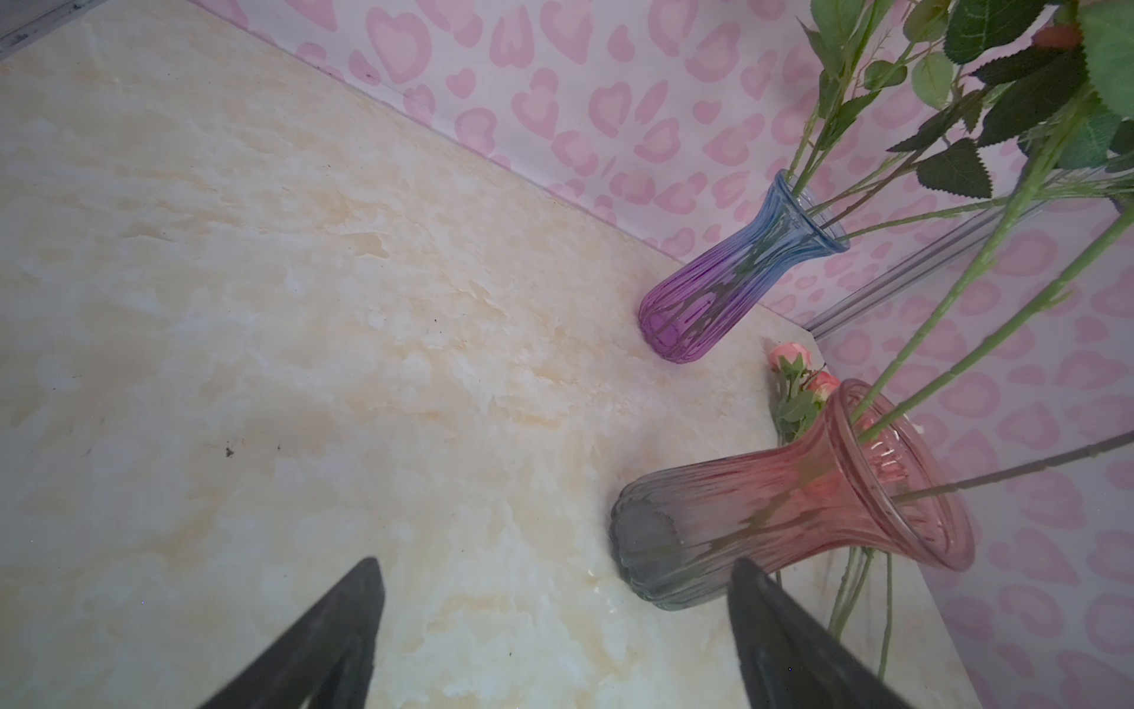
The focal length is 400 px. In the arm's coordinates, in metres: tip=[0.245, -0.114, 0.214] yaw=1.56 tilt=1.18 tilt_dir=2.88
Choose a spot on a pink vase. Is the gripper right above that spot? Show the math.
Pink vase: pixel (777, 506)
Spot straight below the gripper: (370, 641)
Offset right in the image: about 0.198 m
Offset up in the image: about 0.061 m
Image right, in the arm's axes = (cos(yaw), sin(yaw)) = (cos(1.56), sin(1.56)) = (0.011, 1.000)
Image up, in the arm's axes = (-sin(yaw), cos(yaw)) = (-1.000, 0.011)
Move = offset right * image right + offset up * image up = 0.198 * (0.011, 1.000) + 0.061 * (-1.000, 0.011) = (-0.059, 0.199) m
New position = tip + move = (0.245, -0.114) + (-0.059, 0.199) = (0.186, 0.085) m
Distance to move = sqrt((-0.059)^2 + 0.199^2) = 0.208 m
Lined up (within 0.02 m)? 0.208 >= 0.02, so no
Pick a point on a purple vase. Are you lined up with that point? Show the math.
Purple vase: pixel (694, 306)
Spot straight below the gripper: (370, 641)
Offset right in the image: about 0.275 m
Offset up in the image: about 0.310 m
Image right, in the arm's axes = (cos(yaw), sin(yaw)) = (cos(1.56), sin(1.56)) = (0.011, 1.000)
Image up, in the arm's axes = (-sin(yaw), cos(yaw)) = (-1.000, 0.011)
Move = offset right * image right + offset up * image up = 0.275 * (0.011, 1.000) + 0.310 * (-1.000, 0.011) = (-0.307, 0.278) m
New position = tip + move = (0.245, -0.114) + (-0.307, 0.278) = (-0.062, 0.164) m
Distance to move = sqrt((-0.307)^2 + 0.278^2) = 0.414 m
Lined up (within 0.02 m)? 0.414 >= 0.02, so no
